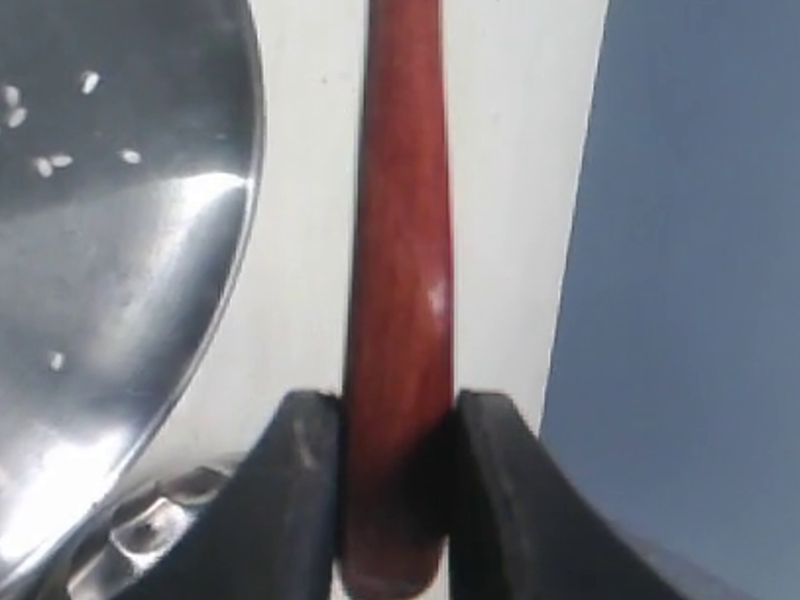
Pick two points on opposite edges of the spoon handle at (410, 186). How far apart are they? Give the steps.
Actual span ≈ 1.0 cm
Edges: (358, 185), (449, 188)
Span in pixels = √((449 - 358)² + (188 - 185)²) = 91 px
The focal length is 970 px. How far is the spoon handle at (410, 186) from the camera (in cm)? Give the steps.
Distance = focal length × actual span / span in pixels = 970 × 1.0 / 91 = 10.7 cm
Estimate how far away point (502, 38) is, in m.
0.431
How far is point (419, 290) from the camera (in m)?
0.106
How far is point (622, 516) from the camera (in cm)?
108.9
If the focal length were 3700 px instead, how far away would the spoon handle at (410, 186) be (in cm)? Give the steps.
Distance = focal length × actual span / span in pixels = 3700 × 1.0 / 91 = 40.7 cm
